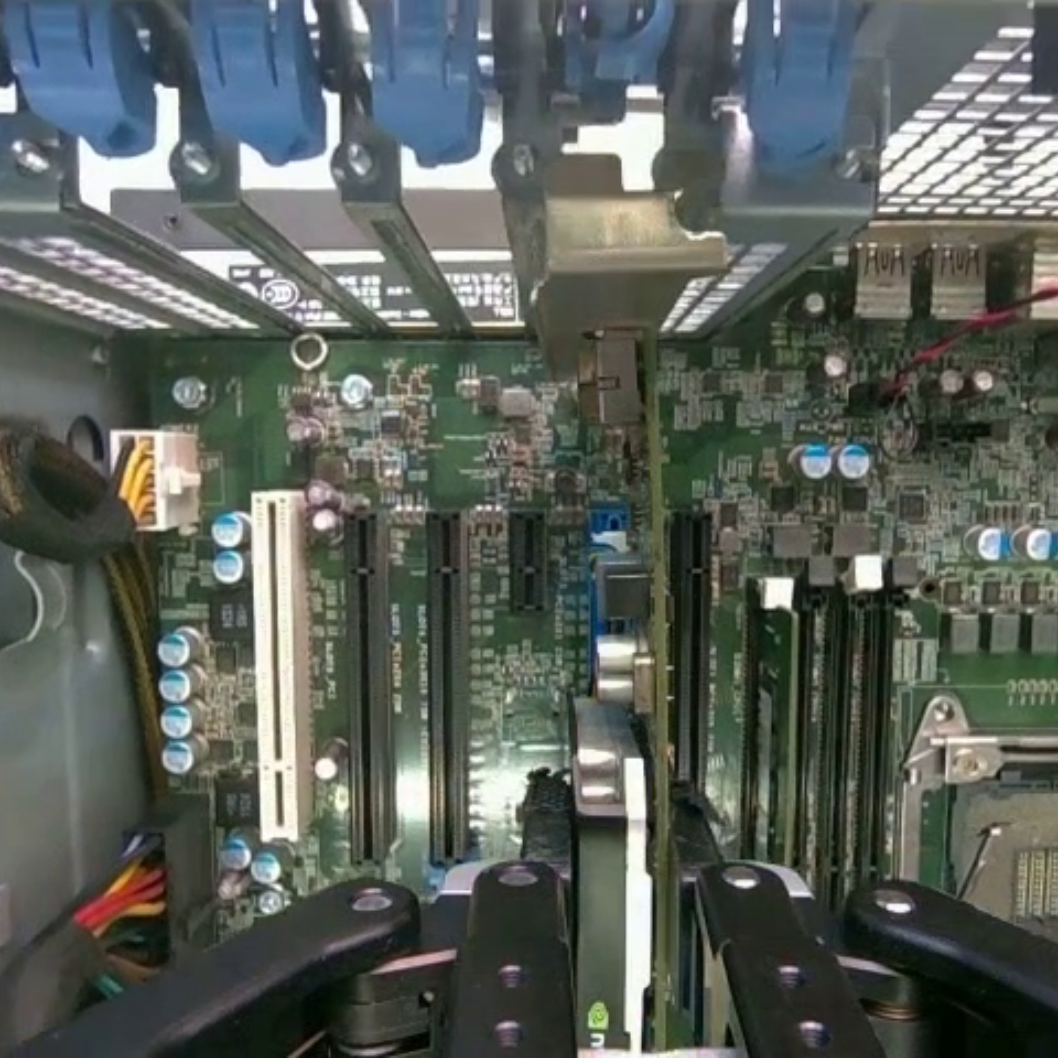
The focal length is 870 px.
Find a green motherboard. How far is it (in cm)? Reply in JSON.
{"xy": [459, 439], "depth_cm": 21.9}
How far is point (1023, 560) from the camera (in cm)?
22.3
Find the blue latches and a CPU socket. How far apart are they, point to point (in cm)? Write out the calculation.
Blue latches: at (261, 78), depth ≈ 9.3 cm
CPU socket: at (1056, 838), depth ≈ 22.7 cm
Gap across the image ≈ 20.8 cm
Depth gap = 22.7 − 9.3 = 13.4 cm
Distance = √(gap across the image² + depth gap²) = √(20.8² + 13.4²) = 24.7 cm
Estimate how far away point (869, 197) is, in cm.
11.0
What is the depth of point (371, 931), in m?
0.092
